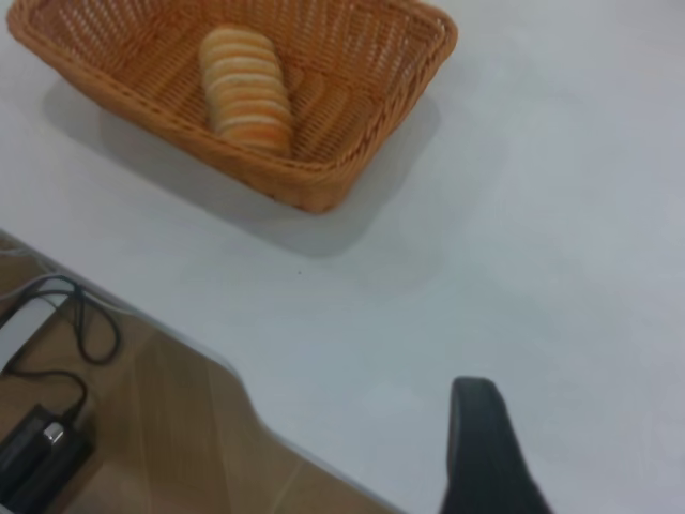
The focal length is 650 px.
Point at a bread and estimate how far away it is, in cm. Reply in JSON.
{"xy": [248, 91], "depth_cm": 49.4}
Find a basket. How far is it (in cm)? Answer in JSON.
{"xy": [354, 161], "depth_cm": 41.9}
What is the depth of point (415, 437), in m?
0.43
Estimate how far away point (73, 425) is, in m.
1.31
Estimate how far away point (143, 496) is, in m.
1.25
